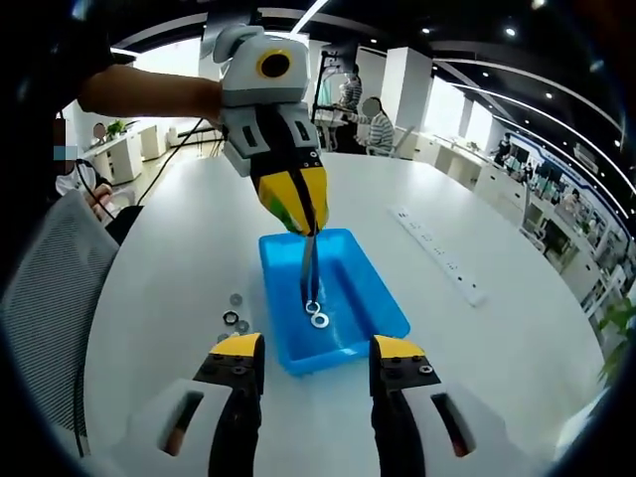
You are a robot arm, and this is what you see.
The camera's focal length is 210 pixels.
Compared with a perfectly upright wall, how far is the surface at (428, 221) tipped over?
90 deg

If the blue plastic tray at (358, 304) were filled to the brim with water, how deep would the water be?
0.051 m

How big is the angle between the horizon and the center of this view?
38 deg

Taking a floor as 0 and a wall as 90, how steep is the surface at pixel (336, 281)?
5 deg

